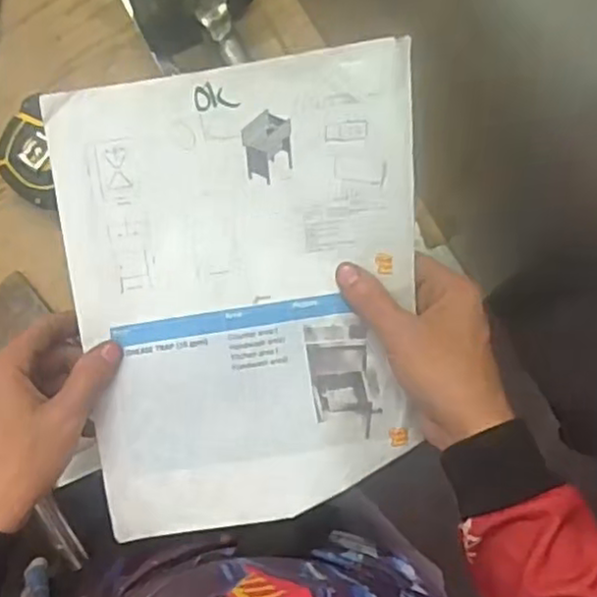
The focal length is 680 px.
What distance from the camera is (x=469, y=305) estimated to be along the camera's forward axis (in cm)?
42.9

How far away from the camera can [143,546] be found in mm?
451

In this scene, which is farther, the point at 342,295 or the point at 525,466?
the point at 342,295

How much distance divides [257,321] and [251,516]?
4.95 inches

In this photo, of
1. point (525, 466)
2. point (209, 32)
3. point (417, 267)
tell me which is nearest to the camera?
point (525, 466)

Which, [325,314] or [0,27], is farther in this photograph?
[0,27]

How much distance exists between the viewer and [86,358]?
400 millimetres

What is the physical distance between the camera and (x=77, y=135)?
415 millimetres

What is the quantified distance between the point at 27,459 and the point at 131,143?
0.657 feet

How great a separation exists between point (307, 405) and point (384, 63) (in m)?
0.199

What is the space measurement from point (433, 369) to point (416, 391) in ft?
0.053

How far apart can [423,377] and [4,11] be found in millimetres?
427

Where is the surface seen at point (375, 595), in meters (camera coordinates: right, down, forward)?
(0.041, 0.158, 0.350)

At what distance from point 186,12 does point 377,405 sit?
1.012ft

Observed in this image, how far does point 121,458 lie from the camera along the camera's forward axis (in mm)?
412

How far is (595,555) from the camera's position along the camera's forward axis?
14.69 inches

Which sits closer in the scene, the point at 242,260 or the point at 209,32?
the point at 242,260

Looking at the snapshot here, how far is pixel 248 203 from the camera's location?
1.453ft

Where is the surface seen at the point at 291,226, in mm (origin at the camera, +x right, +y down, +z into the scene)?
(-7, -43, 449)

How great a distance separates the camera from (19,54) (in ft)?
1.809

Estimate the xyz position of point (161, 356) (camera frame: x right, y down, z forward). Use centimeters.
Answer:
(-8.8, 3.7, 42.6)

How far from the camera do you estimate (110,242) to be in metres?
0.424

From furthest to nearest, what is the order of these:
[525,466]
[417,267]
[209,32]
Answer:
[209,32]
[417,267]
[525,466]
